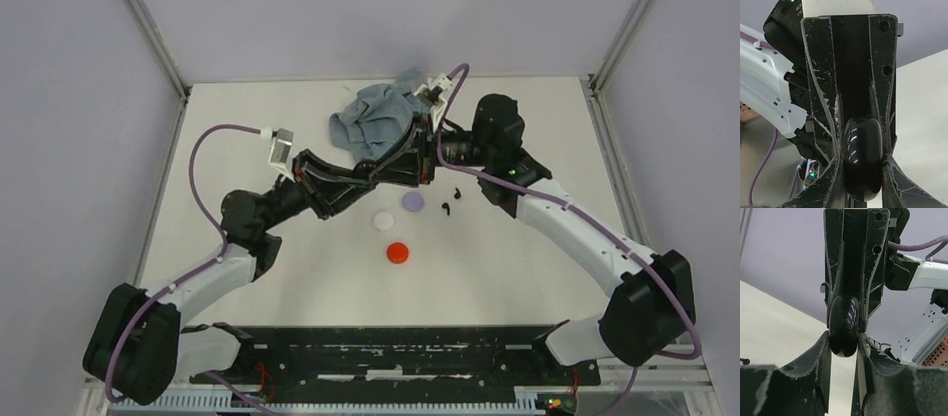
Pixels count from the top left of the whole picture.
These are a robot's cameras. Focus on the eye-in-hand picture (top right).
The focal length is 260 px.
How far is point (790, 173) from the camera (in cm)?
66.7
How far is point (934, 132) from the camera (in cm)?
54.5
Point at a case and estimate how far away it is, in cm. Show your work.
Location: (863, 149)
Edge pixels: (863, 117), (863, 200)
Size in the image = 200 - 117 = 83 px
Real size: about 4.3 cm
Depth = focal length * real size / size in the image = 260 * 4.3 / 83 = 13.5 cm
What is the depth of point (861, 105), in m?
0.213
